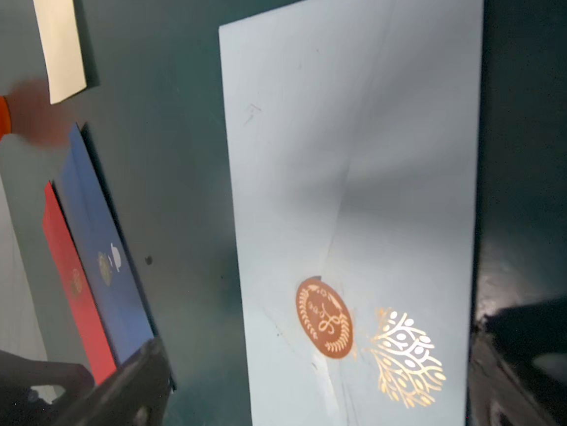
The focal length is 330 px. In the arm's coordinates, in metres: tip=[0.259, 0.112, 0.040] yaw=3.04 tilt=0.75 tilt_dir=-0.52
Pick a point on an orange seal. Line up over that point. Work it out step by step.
Orange seal: at (324, 318)
Where the gripper would land: (369, 310)
Error right in the picture ≈ -0.021 m
Error up in the picture ≈ -0.011 m
Picture right, in the arm's axes = (cos(yaw), sin(yaw)) = (cos(3.04), sin(3.04)) = (-0.995, 0.101)
Picture up, in the arm's axes = (-sin(yaw), cos(yaw)) = (-0.101, -0.995)
Move = error right × picture right + error up × picture up = -0.021 × (-0.995, 0.101) + (-0.011) × (-0.101, -0.995) = (0.022, 0.009) m
Goal = tip + move = (0.259, 0.112) + (0.022, 0.009) = (0.281, 0.121) m
Length of the move = √(0.022² + 0.009²) = 0.024 m
Already lined up (within 0.02 m)? 0.024 ≥ 0.02, so no
